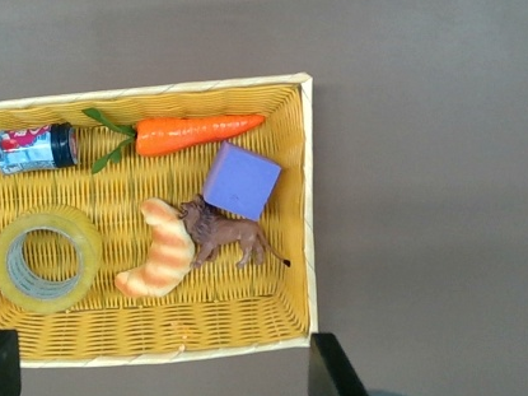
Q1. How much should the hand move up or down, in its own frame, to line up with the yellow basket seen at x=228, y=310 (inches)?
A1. Down by 6.1 inches

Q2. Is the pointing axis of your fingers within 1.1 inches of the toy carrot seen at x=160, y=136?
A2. No

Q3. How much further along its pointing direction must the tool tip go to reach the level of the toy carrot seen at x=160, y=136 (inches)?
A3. 14.5 inches

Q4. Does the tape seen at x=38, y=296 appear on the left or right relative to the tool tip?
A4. Left

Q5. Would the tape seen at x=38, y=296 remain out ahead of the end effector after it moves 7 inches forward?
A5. Yes

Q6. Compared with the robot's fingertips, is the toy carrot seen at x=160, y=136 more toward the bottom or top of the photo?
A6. Top

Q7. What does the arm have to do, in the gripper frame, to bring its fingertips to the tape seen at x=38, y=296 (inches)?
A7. Left by 6.5 inches, down by 5.0 inches and forward by 14.3 inches

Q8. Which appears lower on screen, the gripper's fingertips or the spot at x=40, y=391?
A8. The spot at x=40, y=391

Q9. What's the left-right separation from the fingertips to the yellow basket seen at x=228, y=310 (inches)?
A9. Right by 1.8 inches

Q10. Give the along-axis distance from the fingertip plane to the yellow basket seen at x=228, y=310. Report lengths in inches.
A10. 15.4 inches

